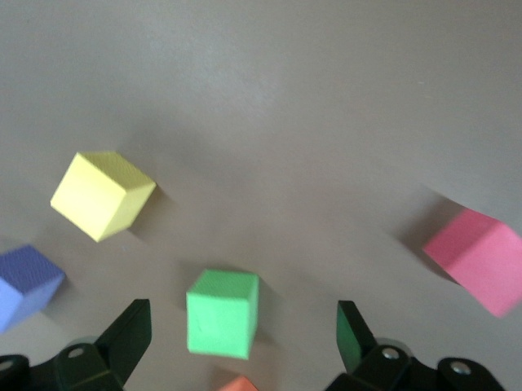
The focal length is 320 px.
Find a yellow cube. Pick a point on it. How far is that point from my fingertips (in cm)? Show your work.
Where the fingertips would meet: pixel (243, 318), depth ≈ 16.4 cm
Yellow cube: pixel (102, 195), depth ≈ 29.8 cm
Ahead = object depth − fingertip depth = 29.8 − 16.4 = 13.4 cm
Right of the fingertips ≈ -14.2 cm
Down from the fingertips ≈ -6.5 cm
Total distance = √(ahead² + right² + down²) = √(13.4² + (-14.2)² + (-6.5)²) = 20.6 cm
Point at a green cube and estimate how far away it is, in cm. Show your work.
Position in the image: (221, 313)
Edge pixels: (219, 355), (224, 271)
Apparent size = √((224 − 219)² + (355 − 271)²) = 84 px
Physical size ≈ 8.5 cm
Distance from the camera = focal length × physical size ÷ apparent size = 320 × 8.5 ÷ 84 = 32.4 cm
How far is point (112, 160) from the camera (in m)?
0.332
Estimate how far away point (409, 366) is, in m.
0.098
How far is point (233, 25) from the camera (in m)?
0.311
